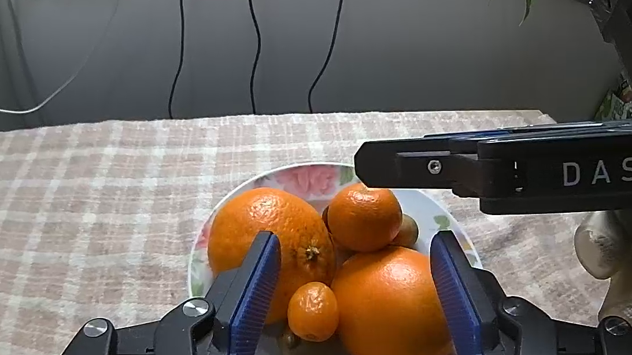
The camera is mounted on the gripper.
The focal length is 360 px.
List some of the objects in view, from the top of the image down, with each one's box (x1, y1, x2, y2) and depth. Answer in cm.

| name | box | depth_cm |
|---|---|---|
| orange fruit | [326, 183, 403, 252] | 17.0 |
| orange fruit | [207, 188, 335, 324] | 17.1 |
| brown kiwi fruit | [391, 215, 419, 249] | 20.3 |
| orange fruit | [287, 282, 339, 342] | 14.5 |

